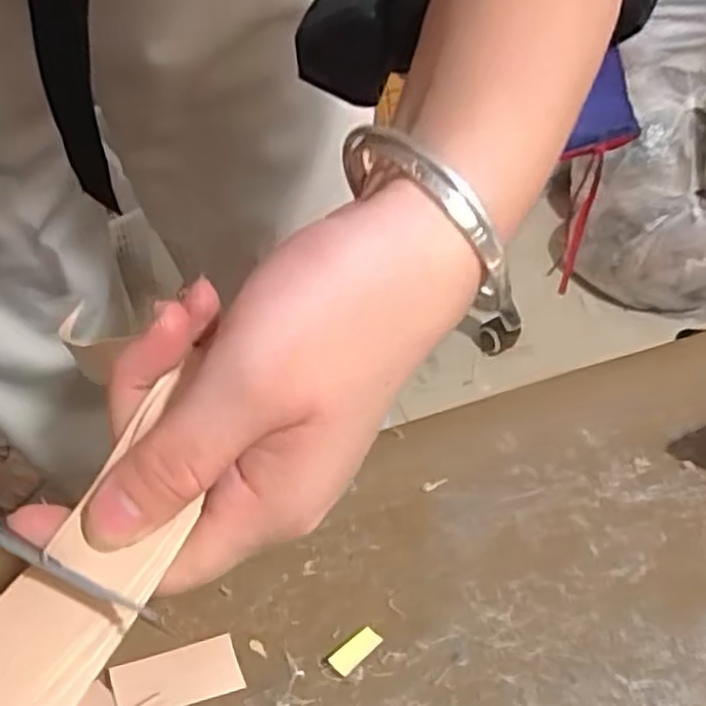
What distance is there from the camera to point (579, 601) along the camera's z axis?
11.66 inches

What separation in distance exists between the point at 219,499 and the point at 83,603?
45mm

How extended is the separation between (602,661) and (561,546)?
0.169 ft

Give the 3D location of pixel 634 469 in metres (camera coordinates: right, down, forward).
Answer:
(0.123, 0.058, 0.340)

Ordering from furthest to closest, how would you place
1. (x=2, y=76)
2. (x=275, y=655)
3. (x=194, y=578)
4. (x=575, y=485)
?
(x=2, y=76) → (x=575, y=485) → (x=275, y=655) → (x=194, y=578)

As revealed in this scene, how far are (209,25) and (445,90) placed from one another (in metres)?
0.301

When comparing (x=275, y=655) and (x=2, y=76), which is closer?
(x=275, y=655)

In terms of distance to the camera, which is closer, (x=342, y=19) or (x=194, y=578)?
(x=194, y=578)

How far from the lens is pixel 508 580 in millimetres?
300

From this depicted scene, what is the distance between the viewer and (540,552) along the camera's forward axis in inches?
12.22

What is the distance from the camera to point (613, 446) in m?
0.349

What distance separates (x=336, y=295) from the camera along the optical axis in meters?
0.179

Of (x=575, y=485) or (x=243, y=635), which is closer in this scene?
(x=243, y=635)

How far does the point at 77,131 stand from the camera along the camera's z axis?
17.40 inches

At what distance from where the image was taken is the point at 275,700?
257 mm

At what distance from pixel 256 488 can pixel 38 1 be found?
12.40 inches

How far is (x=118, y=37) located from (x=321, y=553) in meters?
0.321

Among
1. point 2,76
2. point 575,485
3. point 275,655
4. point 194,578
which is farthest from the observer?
point 2,76

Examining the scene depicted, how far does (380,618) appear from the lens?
28.4 cm

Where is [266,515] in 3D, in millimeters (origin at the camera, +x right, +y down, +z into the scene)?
(-23, 44, 183)

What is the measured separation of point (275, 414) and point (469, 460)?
183 mm

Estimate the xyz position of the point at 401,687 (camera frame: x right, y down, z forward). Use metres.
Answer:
(0.019, 0.132, 0.265)

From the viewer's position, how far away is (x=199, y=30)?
0.473 m
